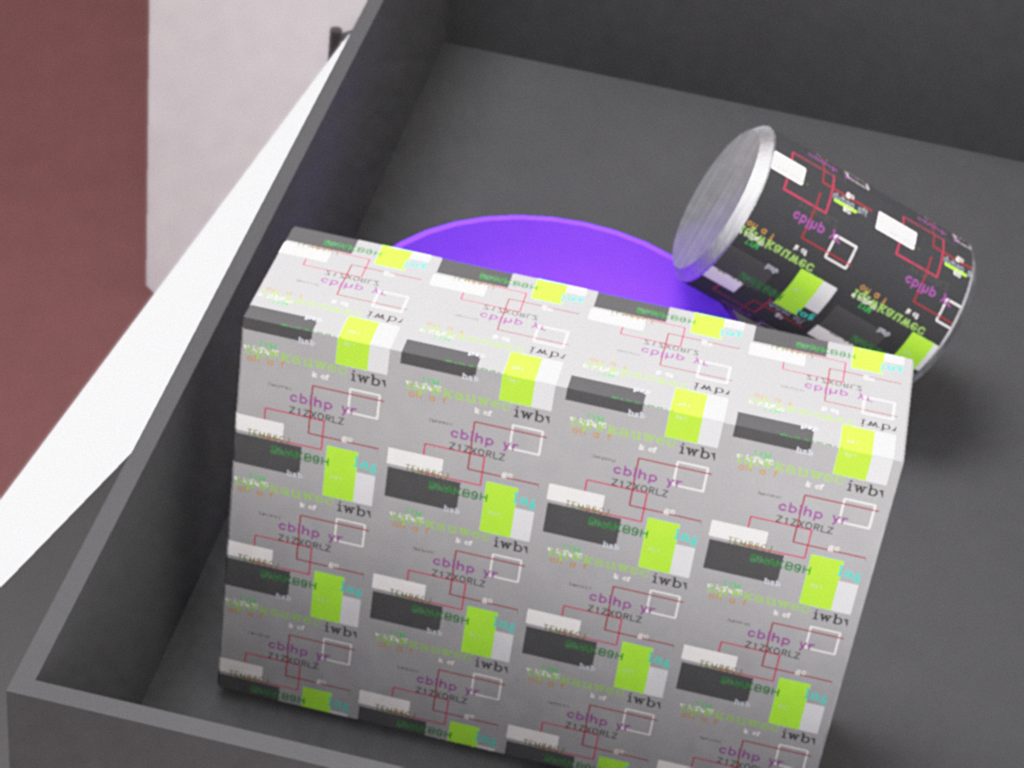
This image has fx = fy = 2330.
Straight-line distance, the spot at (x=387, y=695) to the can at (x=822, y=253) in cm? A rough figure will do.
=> around 26 centimeters
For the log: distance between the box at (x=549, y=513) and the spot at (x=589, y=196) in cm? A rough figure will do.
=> around 37 centimeters
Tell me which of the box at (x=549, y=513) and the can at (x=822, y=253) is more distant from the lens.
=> the can
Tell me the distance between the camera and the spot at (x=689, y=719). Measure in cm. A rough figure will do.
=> around 82 centimeters
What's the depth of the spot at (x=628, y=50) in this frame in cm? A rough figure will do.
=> around 121 centimeters
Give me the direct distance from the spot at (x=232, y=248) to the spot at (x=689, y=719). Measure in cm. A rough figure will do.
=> around 37 centimeters
